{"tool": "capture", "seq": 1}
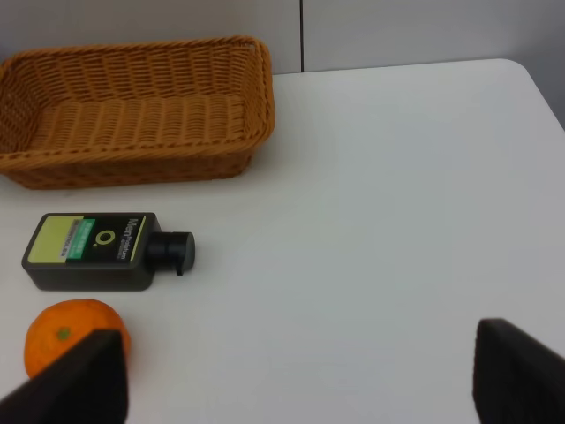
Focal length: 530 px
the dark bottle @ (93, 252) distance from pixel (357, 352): 8.7 inches
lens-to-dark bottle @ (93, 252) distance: 16.8 inches
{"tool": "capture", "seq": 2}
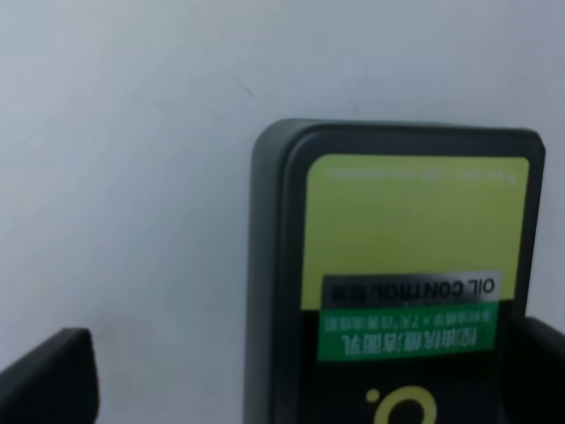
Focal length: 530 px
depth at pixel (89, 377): 4.6 inches
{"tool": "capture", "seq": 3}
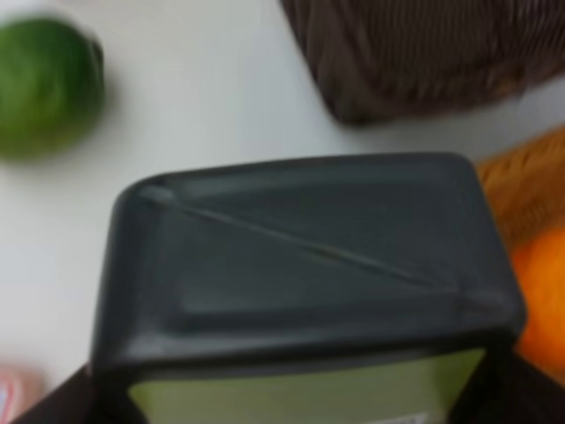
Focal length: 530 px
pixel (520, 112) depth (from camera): 14.8 inches
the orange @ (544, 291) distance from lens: 11.6 inches
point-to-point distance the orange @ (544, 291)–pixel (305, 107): 7.0 inches
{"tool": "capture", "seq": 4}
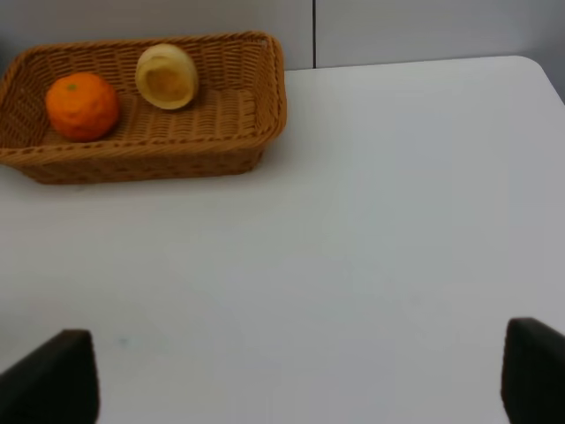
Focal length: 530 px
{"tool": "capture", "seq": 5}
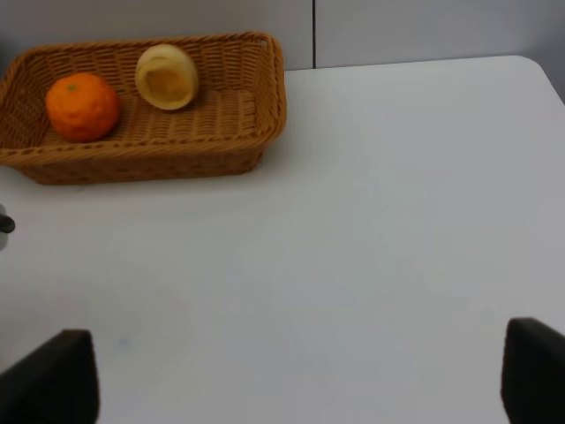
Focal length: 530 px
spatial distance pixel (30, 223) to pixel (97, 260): 3.4 inches
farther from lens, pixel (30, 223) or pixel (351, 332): pixel (30, 223)
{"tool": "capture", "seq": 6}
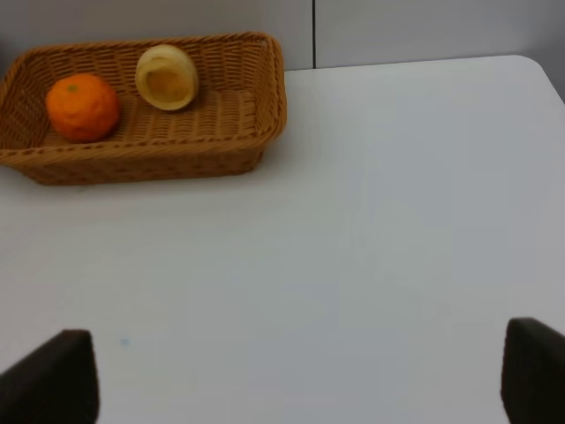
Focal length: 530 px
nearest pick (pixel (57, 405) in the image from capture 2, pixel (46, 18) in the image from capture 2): pixel (57, 405) in the image from capture 2
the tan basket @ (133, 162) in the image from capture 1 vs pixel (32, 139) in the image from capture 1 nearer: the tan basket @ (133, 162) in the image from capture 1
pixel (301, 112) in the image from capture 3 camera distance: 13.4 inches
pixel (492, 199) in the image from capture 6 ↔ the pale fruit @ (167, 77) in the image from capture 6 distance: 13.9 inches
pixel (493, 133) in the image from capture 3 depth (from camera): 14.6 inches
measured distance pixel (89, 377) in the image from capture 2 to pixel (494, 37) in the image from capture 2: 5.7 inches
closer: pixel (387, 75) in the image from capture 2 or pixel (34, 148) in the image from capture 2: pixel (34, 148) in the image from capture 2
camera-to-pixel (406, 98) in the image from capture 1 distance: 24.1 inches
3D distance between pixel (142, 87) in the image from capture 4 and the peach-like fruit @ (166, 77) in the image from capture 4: 1.1 inches
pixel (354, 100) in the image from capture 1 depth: 24.2 inches
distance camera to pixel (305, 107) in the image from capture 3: 13.5 inches
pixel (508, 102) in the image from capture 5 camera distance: 23.3 inches
